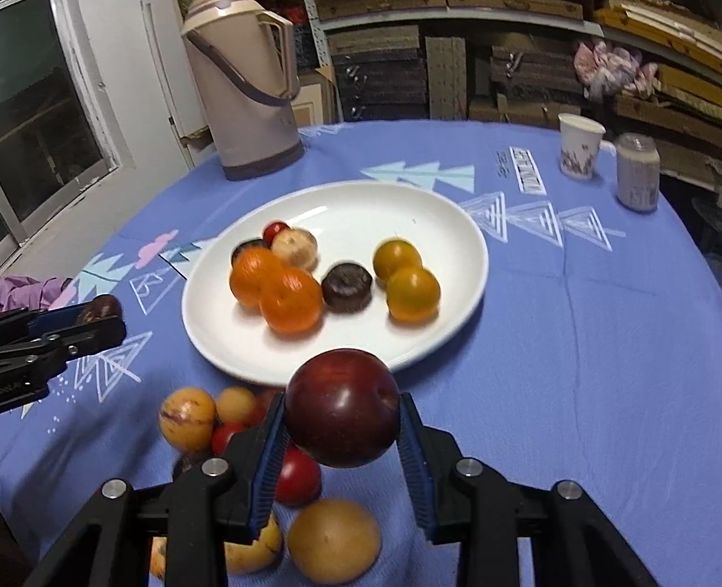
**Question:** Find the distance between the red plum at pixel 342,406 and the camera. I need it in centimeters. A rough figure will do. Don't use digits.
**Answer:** Nine centimetres

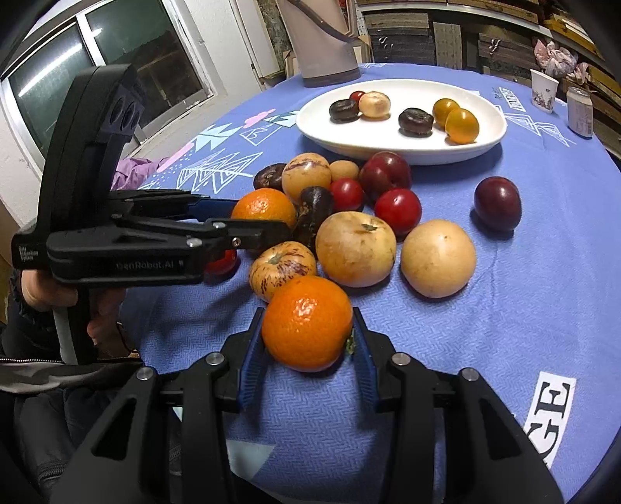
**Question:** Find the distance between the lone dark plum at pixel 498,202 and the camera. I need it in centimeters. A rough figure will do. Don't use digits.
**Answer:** Eleven centimetres

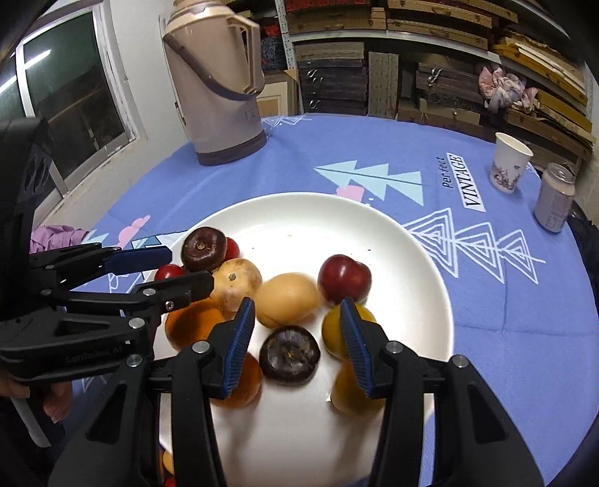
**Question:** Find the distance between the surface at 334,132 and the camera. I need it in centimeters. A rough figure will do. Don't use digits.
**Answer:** Forty-four centimetres

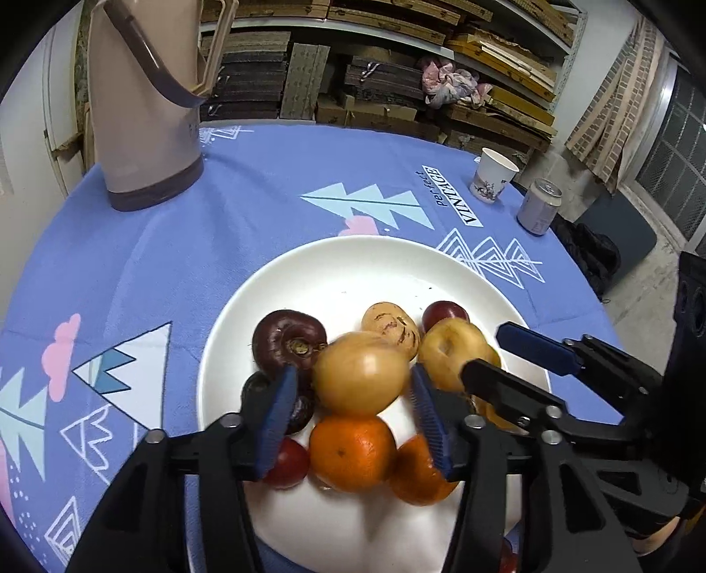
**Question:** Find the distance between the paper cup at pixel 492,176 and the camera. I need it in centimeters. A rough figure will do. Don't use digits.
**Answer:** Thirty-eight centimetres

